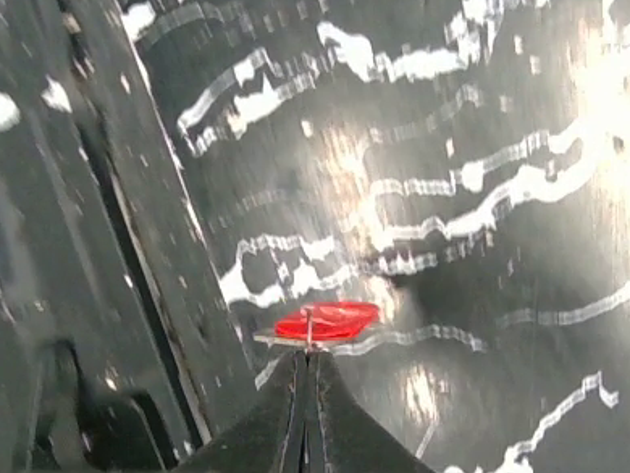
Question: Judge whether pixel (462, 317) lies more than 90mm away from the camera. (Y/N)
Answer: Y

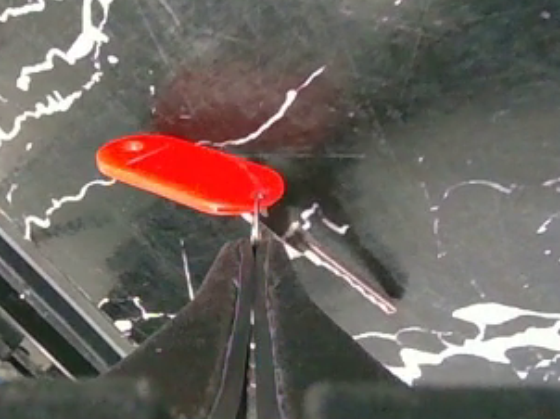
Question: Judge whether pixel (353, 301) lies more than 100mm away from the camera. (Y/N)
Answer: Y

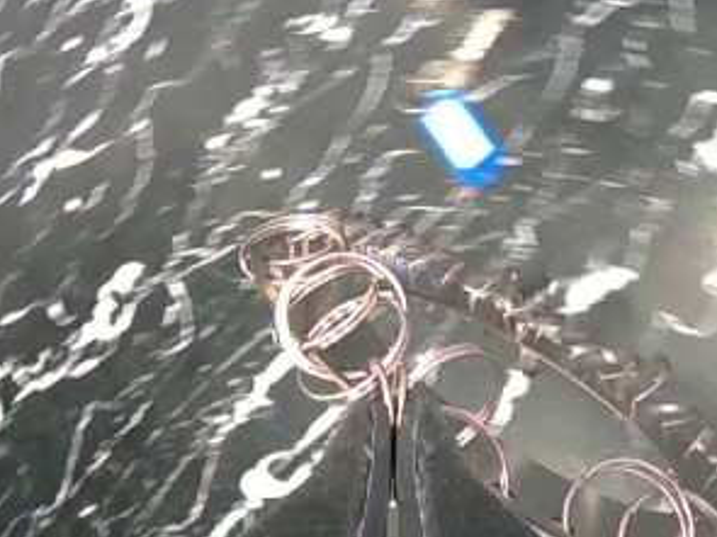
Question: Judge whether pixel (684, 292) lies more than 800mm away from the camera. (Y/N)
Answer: N

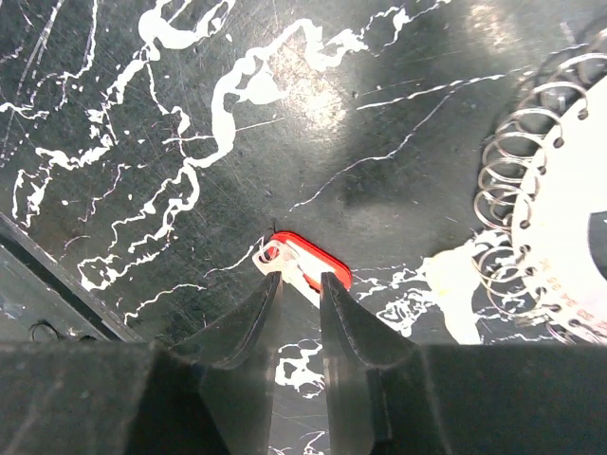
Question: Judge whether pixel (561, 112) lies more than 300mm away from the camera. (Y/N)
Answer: N

